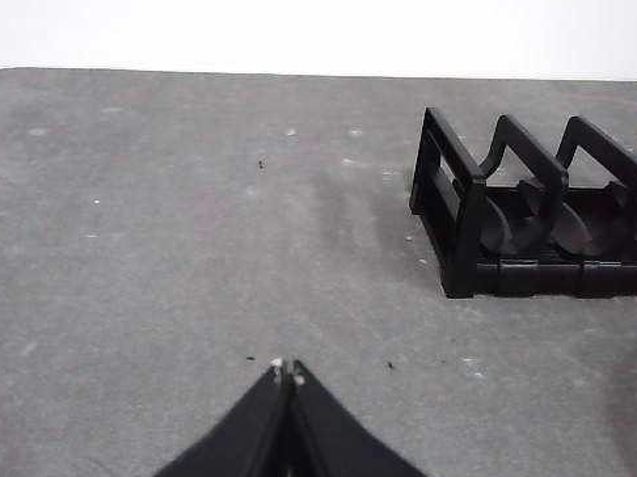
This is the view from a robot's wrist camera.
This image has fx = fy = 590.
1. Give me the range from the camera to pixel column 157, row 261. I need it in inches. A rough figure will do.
About 15 in from the camera.
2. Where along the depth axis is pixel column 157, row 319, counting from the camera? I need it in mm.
Roughly 326 mm from the viewpoint.
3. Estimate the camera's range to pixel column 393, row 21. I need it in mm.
Roughly 742 mm from the viewpoint.
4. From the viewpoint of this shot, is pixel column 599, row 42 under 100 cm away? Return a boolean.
True
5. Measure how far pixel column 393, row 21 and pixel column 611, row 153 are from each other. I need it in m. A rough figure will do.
Looks like 0.43 m.
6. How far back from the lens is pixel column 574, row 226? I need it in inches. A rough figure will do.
Maybe 15 in.
